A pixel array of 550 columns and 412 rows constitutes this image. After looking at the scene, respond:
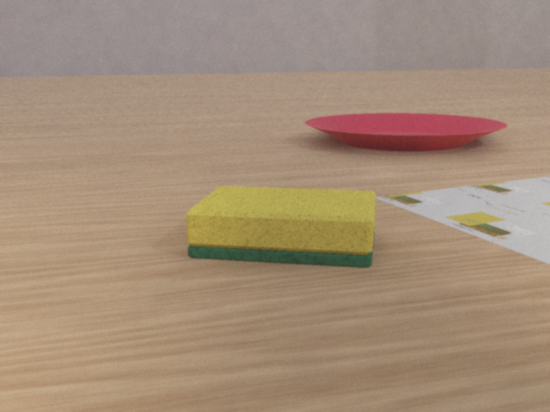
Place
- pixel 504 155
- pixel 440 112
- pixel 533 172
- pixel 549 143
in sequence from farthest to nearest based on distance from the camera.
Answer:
pixel 440 112 → pixel 549 143 → pixel 504 155 → pixel 533 172

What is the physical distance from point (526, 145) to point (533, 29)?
3.225m

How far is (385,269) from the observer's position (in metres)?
0.273

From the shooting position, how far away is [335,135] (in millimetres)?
609

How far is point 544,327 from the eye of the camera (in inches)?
8.42

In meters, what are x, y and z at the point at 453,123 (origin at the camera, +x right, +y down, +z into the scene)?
(0.211, -0.098, 0.704)

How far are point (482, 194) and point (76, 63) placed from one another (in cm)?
277.0

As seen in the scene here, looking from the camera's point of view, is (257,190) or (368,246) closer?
(368,246)

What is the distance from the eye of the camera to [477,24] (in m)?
3.354

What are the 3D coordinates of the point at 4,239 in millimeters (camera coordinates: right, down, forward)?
(-145, 18, 321)

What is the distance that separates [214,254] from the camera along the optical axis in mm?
286

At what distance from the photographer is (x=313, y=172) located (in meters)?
0.494

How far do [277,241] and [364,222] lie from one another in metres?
0.042

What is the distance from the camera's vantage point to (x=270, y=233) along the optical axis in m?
0.278

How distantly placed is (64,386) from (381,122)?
61.1cm

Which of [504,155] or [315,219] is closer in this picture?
[315,219]

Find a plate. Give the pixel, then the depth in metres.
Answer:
(405, 127), 0.723 metres

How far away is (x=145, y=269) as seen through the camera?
274 millimetres
